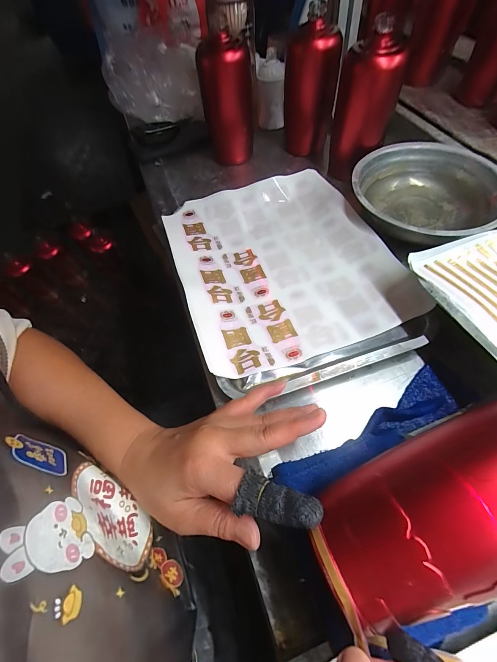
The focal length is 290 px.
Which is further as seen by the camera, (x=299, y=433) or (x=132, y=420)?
(x=132, y=420)

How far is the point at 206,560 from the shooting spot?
0.866ft

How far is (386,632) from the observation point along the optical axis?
0.534 feet

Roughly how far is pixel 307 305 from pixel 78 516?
29.9 centimetres

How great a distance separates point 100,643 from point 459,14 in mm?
921

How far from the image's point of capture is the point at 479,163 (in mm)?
413

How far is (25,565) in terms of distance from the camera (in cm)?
15.3

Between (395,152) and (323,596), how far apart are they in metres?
0.55

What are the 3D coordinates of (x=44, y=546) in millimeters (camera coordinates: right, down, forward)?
(-115, 121, 165)

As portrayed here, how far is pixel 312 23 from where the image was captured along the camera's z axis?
0.41m

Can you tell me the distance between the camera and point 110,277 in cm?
89.9

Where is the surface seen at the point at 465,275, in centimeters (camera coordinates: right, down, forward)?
(22.9, -5.8, 31.0)

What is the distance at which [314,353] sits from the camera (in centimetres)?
33.0

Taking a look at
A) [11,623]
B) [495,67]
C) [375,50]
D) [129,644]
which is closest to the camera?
[11,623]

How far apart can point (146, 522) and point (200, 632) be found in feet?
0.30

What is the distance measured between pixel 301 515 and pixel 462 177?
0.49 meters

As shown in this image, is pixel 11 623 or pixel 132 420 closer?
pixel 11 623

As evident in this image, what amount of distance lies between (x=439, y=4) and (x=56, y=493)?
0.85 m

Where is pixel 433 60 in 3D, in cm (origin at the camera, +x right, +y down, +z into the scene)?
(35.6, -52.2, 56.4)

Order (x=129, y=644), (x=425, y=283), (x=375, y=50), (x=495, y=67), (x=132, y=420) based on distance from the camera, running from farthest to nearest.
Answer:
1. (x=495, y=67)
2. (x=375, y=50)
3. (x=425, y=283)
4. (x=132, y=420)
5. (x=129, y=644)

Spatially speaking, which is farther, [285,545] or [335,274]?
[335,274]

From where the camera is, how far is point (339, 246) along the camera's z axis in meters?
0.41

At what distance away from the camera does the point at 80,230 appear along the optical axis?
2.923ft
